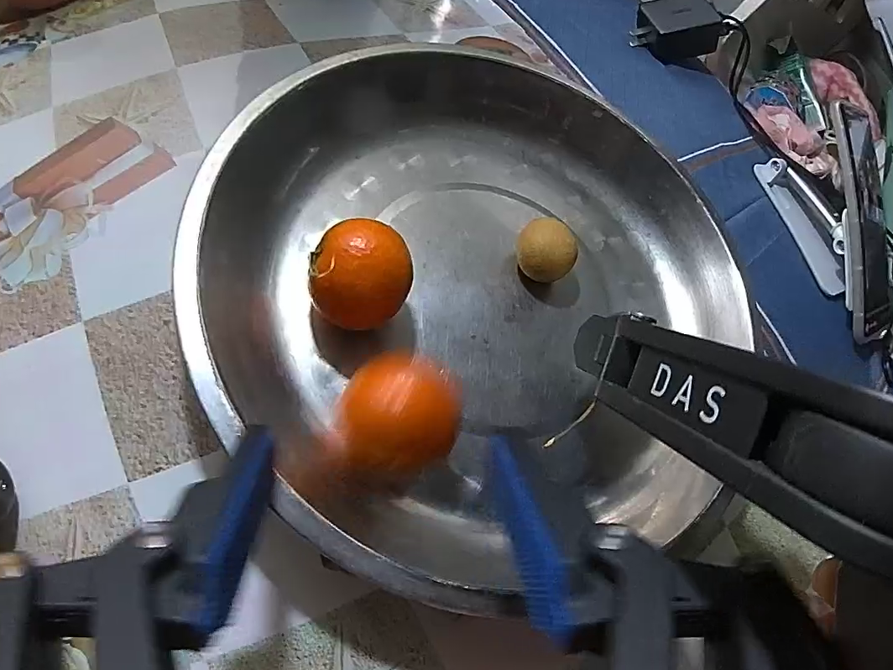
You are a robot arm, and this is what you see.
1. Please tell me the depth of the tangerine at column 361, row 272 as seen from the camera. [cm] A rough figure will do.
roughly 16 cm
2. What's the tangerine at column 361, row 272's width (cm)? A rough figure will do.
roughly 3 cm
